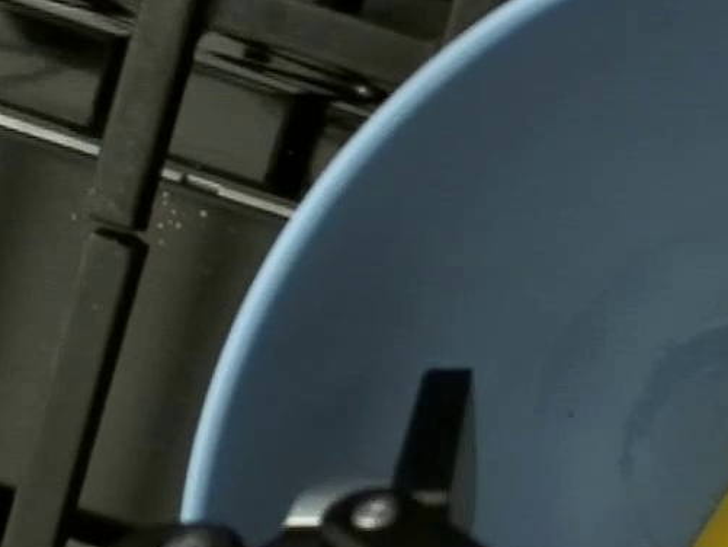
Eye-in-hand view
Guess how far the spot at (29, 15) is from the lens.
Around 0.25 m.
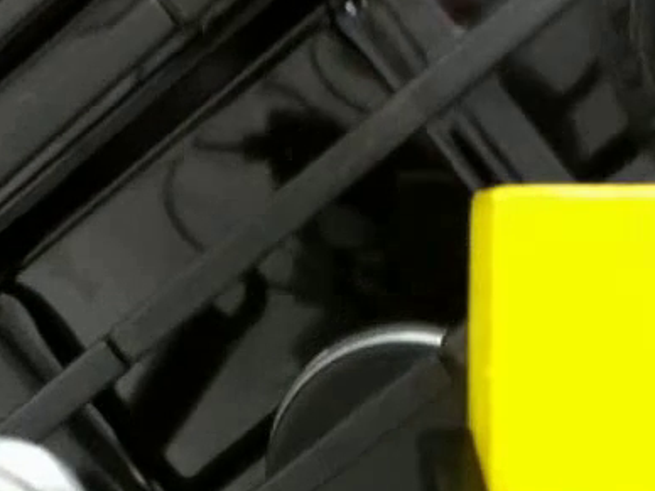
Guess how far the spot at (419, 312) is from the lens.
Around 0.34 m.
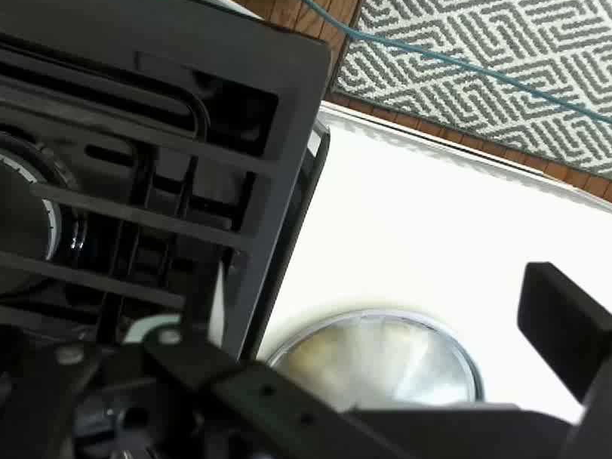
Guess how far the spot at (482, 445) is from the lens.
Around 0.09 m.
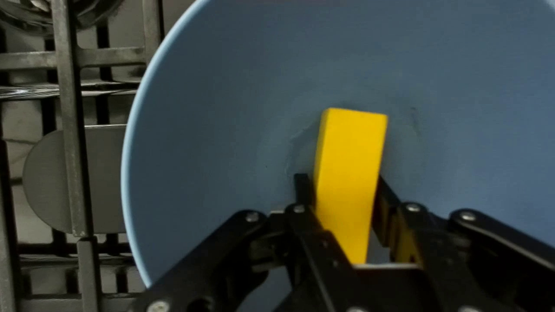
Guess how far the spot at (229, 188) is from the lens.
Around 0.17 m.
